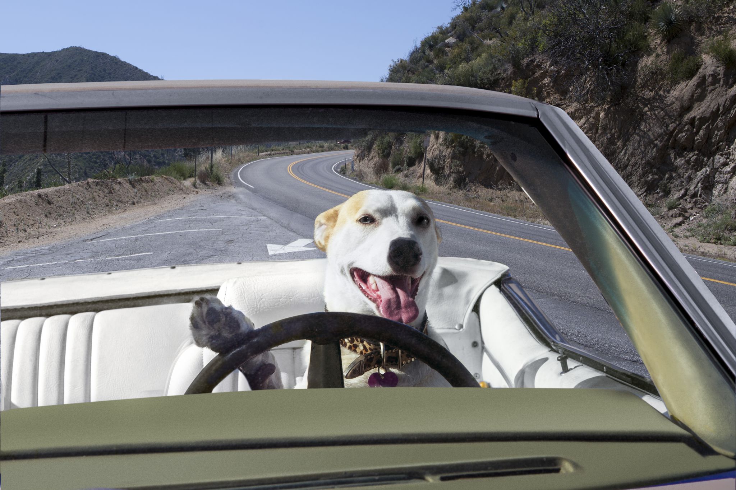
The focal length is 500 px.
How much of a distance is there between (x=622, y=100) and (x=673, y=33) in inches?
346

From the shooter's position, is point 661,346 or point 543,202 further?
point 543,202

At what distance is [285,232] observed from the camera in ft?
3.91

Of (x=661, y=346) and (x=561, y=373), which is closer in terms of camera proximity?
(x=661, y=346)

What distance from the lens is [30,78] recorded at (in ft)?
3.23

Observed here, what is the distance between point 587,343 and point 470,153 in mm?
550

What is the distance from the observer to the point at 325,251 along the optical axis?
1.17 metres

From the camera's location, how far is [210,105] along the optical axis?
2.82 ft

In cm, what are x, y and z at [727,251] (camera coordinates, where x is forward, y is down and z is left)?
(952, 12, -680)

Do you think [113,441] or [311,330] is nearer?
[113,441]

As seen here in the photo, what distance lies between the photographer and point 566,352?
1.17 metres

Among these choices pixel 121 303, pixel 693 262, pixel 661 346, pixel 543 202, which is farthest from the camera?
pixel 693 262

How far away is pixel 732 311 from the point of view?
17.9 feet

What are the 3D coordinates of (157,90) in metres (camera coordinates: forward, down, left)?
(0.84, -0.26, 0.35)

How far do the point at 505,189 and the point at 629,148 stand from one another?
1418 cm

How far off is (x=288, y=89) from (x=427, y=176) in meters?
0.36

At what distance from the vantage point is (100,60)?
114cm

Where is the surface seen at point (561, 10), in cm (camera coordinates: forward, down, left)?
(1166, -543, -448)

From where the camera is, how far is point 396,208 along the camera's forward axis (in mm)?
1106

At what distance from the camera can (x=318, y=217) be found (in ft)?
3.69

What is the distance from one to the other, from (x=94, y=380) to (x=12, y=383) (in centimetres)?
16

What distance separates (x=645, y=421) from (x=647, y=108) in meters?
17.7

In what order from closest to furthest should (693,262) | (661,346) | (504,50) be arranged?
(661,346) < (504,50) < (693,262)
